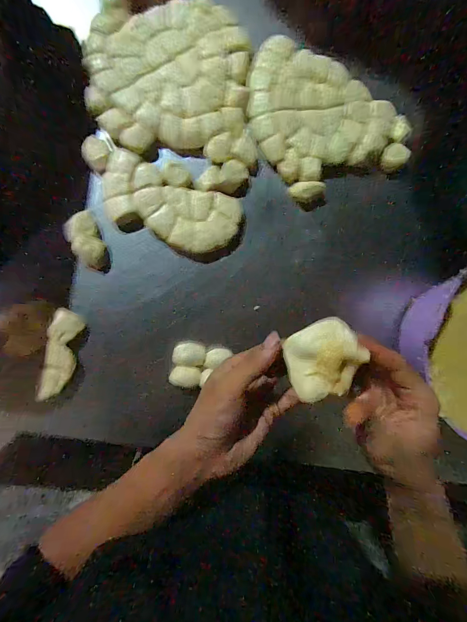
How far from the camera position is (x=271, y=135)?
47.7cm

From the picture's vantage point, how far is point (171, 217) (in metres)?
0.458

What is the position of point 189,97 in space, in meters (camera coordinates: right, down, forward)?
(-0.066, -0.319, 0.449)

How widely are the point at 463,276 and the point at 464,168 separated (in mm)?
161

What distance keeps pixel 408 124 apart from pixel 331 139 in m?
0.130

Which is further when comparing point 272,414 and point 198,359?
point 198,359

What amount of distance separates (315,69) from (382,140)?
0.504 feet

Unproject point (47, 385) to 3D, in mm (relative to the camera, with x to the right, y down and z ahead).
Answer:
(-269, 108, 436)

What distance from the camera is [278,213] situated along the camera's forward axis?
1.618ft

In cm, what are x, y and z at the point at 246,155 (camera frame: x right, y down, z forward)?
(2.0, -24.6, 47.8)

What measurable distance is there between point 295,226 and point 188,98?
0.821 feet

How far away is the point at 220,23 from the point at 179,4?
6.3cm

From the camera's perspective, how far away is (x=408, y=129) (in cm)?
49.2

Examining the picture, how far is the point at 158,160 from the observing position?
1.503 ft

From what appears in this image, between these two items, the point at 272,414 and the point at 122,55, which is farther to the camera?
the point at 122,55

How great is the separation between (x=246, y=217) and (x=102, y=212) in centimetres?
22.0

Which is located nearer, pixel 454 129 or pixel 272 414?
pixel 272 414

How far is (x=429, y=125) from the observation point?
47.1cm

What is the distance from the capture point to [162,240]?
471 millimetres

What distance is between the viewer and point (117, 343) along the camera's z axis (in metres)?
0.472

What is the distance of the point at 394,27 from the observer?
449 mm
